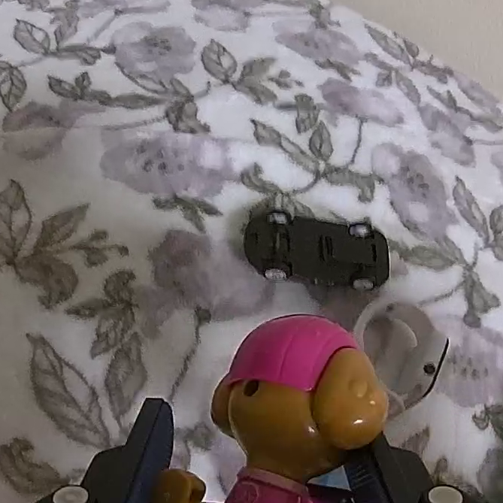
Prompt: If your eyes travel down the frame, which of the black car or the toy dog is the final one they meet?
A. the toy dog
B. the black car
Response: A

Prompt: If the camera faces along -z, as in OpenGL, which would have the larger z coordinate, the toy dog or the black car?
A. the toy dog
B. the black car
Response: A

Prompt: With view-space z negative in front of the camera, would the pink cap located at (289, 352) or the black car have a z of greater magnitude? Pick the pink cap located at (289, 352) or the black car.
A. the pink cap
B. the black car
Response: B

